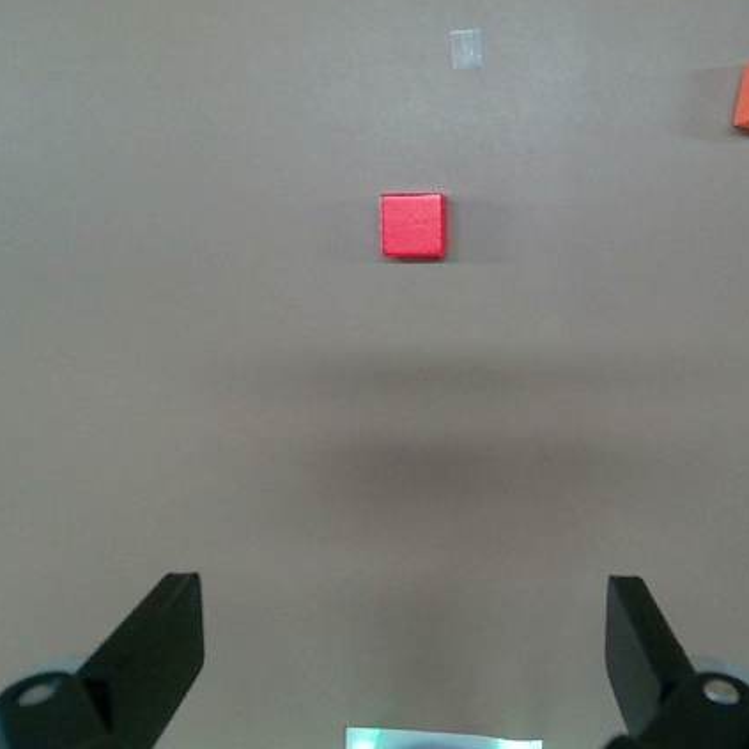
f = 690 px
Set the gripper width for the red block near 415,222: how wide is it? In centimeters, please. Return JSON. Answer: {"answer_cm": 5.0}
